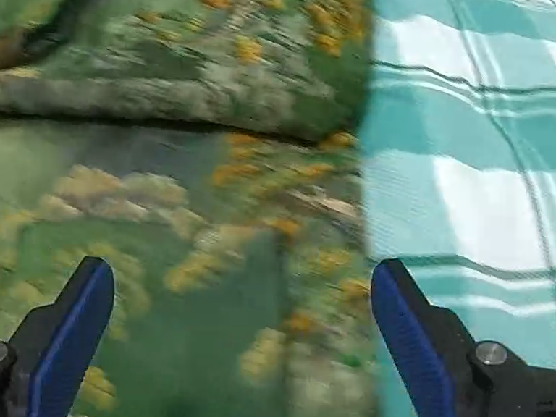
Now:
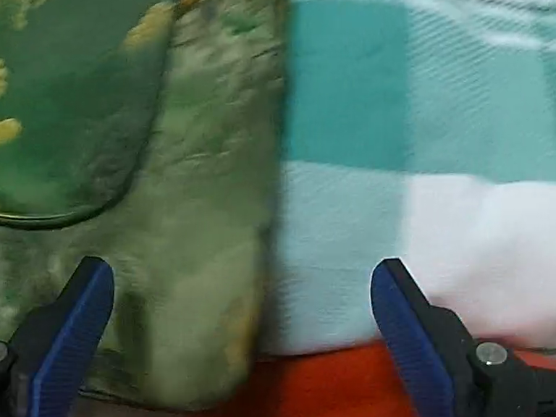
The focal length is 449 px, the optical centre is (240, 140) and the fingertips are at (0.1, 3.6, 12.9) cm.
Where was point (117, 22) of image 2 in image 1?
[227, 344]
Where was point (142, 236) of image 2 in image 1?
out of view
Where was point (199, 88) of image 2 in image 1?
out of view
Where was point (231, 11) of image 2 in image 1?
[341, 344]
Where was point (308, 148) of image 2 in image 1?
out of view
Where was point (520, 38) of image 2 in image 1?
[542, 304]
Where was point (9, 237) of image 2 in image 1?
out of view
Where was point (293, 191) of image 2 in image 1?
out of view
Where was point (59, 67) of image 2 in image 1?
[173, 388]
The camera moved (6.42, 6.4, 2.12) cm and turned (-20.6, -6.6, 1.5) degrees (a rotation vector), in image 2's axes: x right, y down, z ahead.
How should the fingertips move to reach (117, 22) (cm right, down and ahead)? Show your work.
Match in image 1: (227, 344)
Lens distortion: large, but it has little effect on this depth
With the camera's turn undone = (227, 344) rotated by (20.6, 6.6, -1.5) degrees = (281, 170)
Shift in x = 281 - 117 = 164 px
Pixels from centre = 281 - 240 = 41 px
Depth = (focal length · move right - pixels from centre · move ahead) / shift = (449 · 6.42 - 41 · 2.12) / 164 = (2882.58 - 86.92) / 164 = 2795.66 / 164 = 17.0 cm
Right of the camera ≈ -4.9 cm
Down from the camera ≈ -4.7 cm
Offset = (right, down, depth) - fingertips = (-4.9, -4.7, 17.0) - (0.1, 3.6, 12.9) = (-5.0, -8.3, 4.1) cm
Would closing now pinch that exact spot? no
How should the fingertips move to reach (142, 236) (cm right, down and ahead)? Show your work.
Match in image 1: out of view, so can't triangulate
Estimated depth ≈ 12.4 cm
Right of the camera = (x - centre x) · depth / focal length = (142 - 240) · 12.4 / 449 = -2.7 cm
Down from the camera = (y - centre y) · depth / focal length = (236 - 140) · 12.4 / 449 = 2.7 cm
Offset = (right, down, depth) - fingertips = (-2.7, 2.7, 12.4) - (0.1, 3.6, 12.9) = (-2.8, -0.9, -0.5) cm
Would closing now pinch that exact spot? maybe
